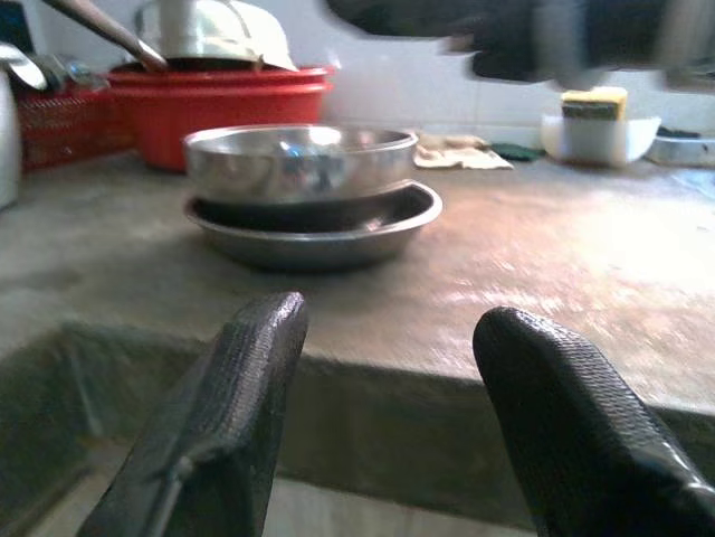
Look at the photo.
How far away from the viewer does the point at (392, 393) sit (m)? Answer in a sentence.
Seen from the camera, the point at (392, 393) lies at a depth of 0.184 meters.
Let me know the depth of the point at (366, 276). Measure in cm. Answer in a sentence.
The camera sees the point at (366, 276) at a depth of 25.7 centimeters.
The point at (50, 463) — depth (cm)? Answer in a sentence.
The camera sees the point at (50, 463) at a depth of 21.4 centimeters.
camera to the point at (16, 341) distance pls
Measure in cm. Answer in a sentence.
The point at (16, 341) is at a depth of 19.5 centimeters.
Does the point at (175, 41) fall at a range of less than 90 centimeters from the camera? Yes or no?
yes
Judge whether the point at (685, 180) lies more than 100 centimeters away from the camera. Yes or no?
no
